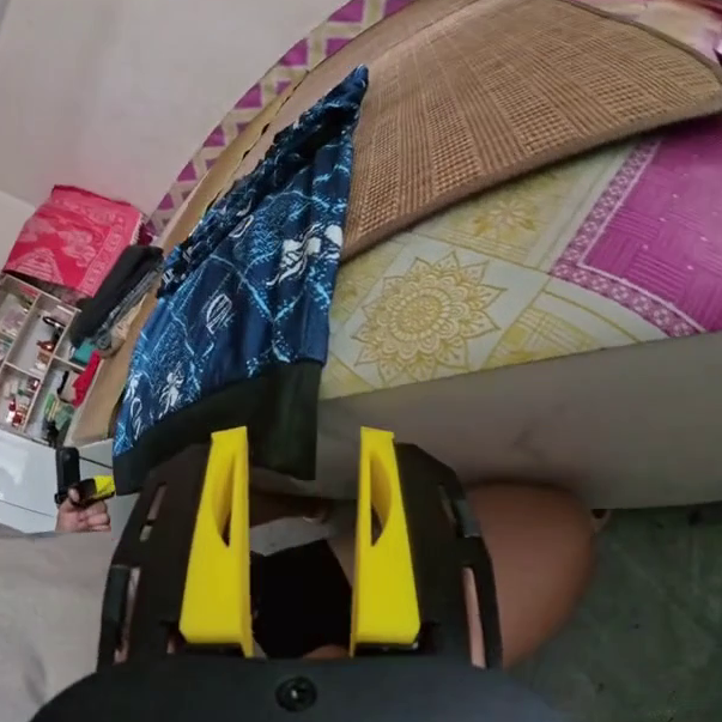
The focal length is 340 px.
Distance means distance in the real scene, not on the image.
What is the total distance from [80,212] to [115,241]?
58.6cm

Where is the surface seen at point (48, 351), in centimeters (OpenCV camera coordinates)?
(-327.8, -29.7, 263.0)

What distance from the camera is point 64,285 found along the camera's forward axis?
2.64 m

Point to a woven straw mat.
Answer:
(507, 76)

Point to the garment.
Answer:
(255, 291)

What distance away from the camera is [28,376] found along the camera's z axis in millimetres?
2440

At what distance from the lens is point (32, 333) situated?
2.56m

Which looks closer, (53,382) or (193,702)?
(193,702)

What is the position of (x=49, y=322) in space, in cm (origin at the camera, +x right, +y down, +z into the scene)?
(-332.9, -62.6, 270.6)

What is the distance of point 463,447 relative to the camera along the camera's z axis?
26.7 centimetres

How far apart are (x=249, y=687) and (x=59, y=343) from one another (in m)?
4.21

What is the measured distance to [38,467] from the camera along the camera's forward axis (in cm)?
195.4

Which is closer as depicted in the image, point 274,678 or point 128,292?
point 274,678

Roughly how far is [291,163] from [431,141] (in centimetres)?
33.6

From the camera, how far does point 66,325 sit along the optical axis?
9.299 feet

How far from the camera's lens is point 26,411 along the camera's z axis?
93.16 inches

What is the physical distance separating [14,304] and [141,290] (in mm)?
2800

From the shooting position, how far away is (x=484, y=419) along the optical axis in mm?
242

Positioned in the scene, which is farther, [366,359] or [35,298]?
[35,298]
